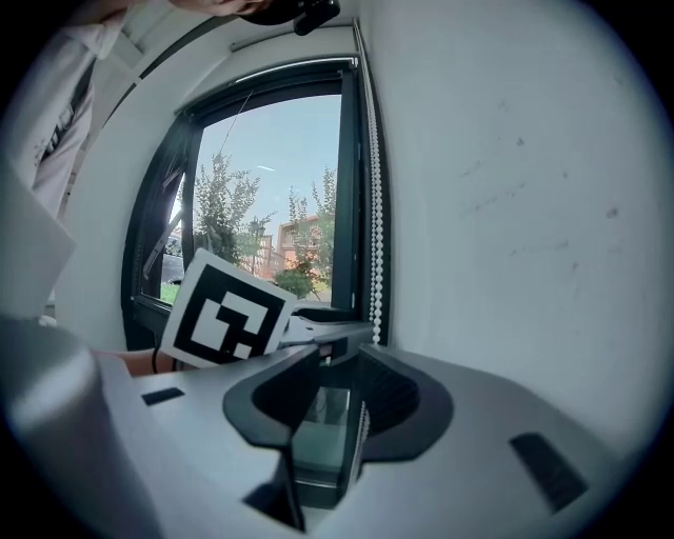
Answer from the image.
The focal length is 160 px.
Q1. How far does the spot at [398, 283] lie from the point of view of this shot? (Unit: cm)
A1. Roughly 17.7 centimetres from the viewpoint.

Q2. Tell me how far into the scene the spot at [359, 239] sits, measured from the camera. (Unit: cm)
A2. Close to 24.9 centimetres.

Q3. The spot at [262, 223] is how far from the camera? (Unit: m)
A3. Maybe 0.481 metres.

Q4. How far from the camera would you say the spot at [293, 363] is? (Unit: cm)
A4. 7.8 centimetres from the camera.

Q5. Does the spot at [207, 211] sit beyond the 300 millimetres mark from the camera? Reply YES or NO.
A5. YES

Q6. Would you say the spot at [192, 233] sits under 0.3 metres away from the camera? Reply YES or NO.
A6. NO

